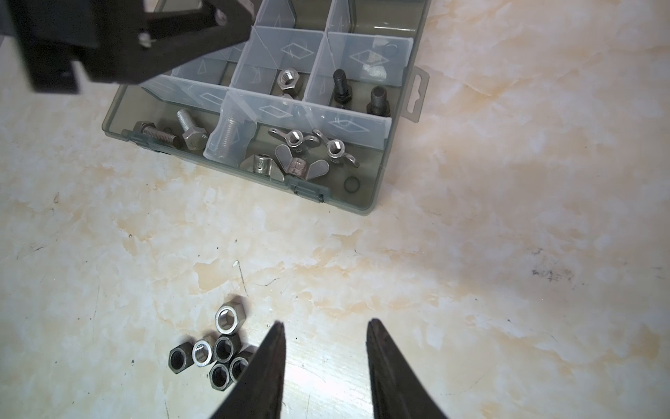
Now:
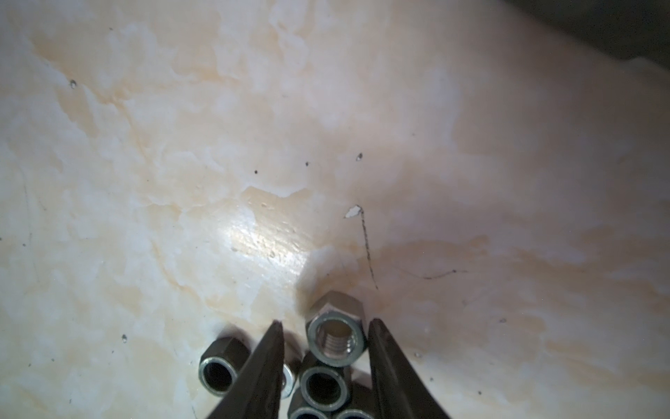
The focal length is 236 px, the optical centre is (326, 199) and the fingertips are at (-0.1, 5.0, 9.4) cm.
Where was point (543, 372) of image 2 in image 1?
[317, 318]
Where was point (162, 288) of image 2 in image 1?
[155, 324]
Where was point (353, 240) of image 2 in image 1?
[236, 276]
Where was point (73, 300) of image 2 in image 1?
[109, 345]
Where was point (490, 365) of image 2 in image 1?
[297, 321]
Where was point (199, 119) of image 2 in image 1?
[178, 239]
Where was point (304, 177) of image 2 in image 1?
[216, 253]
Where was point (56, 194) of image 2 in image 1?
[113, 287]
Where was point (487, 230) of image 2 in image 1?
[282, 259]
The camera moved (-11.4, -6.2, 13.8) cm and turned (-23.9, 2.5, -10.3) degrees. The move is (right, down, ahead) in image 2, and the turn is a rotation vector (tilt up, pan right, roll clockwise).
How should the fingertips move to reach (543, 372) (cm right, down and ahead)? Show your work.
Same point in image 1: (317, 318)
Lens distortion: small
With the camera's turn undone = (317, 318) rotated by (23.9, -2.5, 10.3) degrees = (297, 208)
Shift in x = 297 - 543 = -246 px
Pixels from centre = 297 - 326 = -29 px
Depth = (focal length * move right - pixels from centre * move ahead) / shift = (236 * (-11.4) - (-29) * 13.8) / (-246) = (-2690.4 - (-400.2)) / (-246) = -2290.2 / (-246) = 9.3 cm
Right of the camera ≈ 8.6 cm
Down from the camera ≈ 6.4 cm
From the fingertips = (right, down, depth) - fingertips = (8.6, 6.4, 9.3) - (-0.1, 5.0, 9.4) = (8.7, 1.4, -0.1) cm
Between the fingers? no
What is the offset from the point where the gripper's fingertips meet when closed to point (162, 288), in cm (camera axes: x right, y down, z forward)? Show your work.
Same point in image 1: (155, 324)
Lens distortion: small, but non-square pixels can throw off triangulation
Depth by eye ≈ 12.1 cm
Right of the camera ≈ -8.4 cm
Down from the camera ≈ 4.3 cm
From the fingertips = (right, down, depth) - fingertips = (-8.4, 4.3, 12.1) - (-0.1, 5.0, 9.4) = (-8.3, -0.7, 2.7) cm
Between the fingers? no
